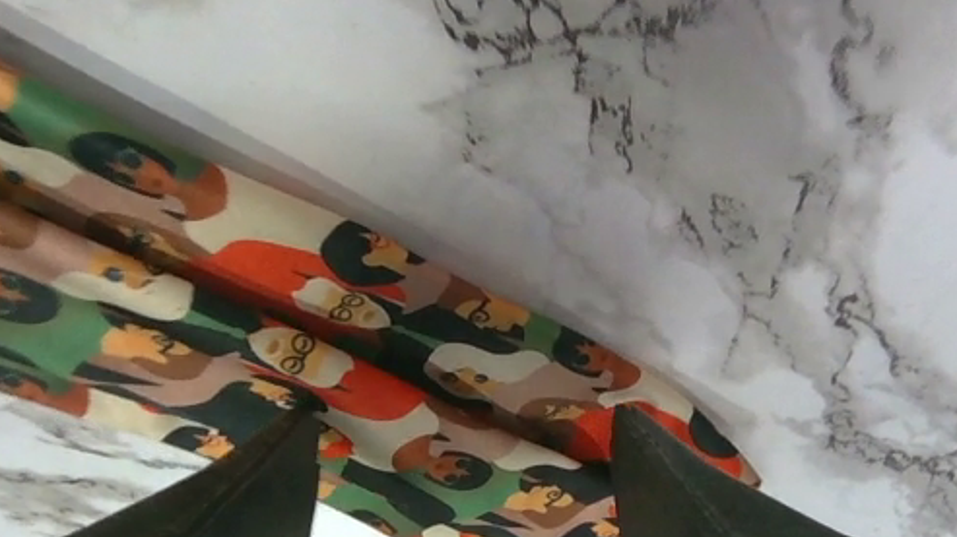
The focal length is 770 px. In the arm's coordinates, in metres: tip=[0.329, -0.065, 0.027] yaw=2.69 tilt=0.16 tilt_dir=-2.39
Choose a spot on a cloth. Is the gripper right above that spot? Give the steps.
Cloth: at (70, 264)
Going straight down, the gripper lands at: (465, 422)
Error right in the image ~ -0.060 m
Error up in the image ~ 0.042 m
Image right, in the arm's axes = (cos(yaw), sin(yaw)) = (cos(2.69), sin(2.69)) = (-0.900, 0.436)
Image up, in the arm's axes = (-sin(yaw), cos(yaw)) = (-0.436, -0.900)
Move = error right * image right + error up * image up = -0.060 * (-0.900, 0.436) + 0.042 * (-0.436, -0.900) = (0.036, -0.064) m
Target = tip + move = (0.329, -0.065) + (0.036, -0.064) = (0.365, -0.129) m
Distance to move = sqrt(0.036**2 + (-0.064)**2) = 0.073 m
Lined up (within 0.02 m)? 0.073 >= 0.02, so no
